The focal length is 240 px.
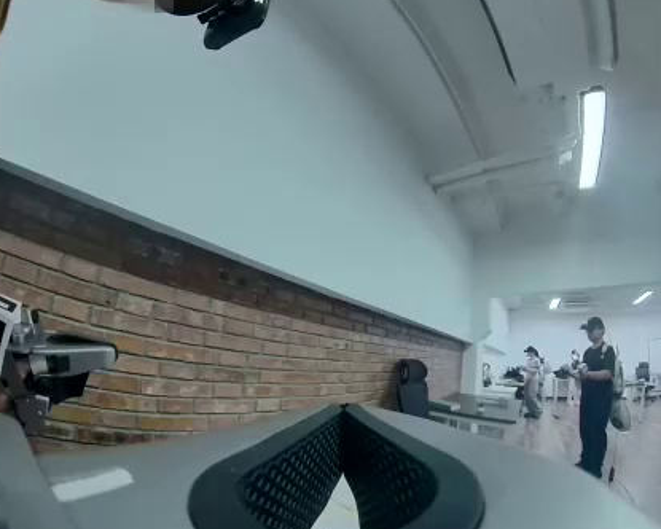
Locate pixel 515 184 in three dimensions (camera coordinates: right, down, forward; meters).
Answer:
(1.904, -0.894, 2.064)

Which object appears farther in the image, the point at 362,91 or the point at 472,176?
the point at 472,176

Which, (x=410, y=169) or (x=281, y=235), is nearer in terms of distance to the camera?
(x=281, y=235)

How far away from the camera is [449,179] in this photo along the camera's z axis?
200.9 cm

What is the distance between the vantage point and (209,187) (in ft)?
2.31

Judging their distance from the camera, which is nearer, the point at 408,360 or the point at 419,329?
the point at 408,360

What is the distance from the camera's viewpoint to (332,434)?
0.09 metres

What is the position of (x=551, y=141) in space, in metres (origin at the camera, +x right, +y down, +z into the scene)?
(1.929, -1.171, 1.533)

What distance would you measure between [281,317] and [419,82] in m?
1.86

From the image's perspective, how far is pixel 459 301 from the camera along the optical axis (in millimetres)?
2421

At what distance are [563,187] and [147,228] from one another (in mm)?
3337

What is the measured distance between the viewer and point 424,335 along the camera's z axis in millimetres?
1982

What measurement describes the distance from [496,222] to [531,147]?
1253 mm

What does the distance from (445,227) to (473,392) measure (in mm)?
2299

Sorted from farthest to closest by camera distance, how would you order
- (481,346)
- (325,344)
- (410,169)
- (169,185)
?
(481,346) > (410,169) > (325,344) > (169,185)

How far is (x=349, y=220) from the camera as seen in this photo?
1.17 meters

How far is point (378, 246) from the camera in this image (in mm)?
1328

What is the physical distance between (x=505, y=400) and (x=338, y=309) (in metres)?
2.22

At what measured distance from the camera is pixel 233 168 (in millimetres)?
766

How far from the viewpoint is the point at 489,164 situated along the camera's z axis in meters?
1.74

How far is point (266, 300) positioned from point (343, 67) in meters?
1.46

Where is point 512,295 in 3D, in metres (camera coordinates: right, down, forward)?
(2.331, 0.356, 2.572)

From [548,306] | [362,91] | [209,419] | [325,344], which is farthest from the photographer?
[548,306]
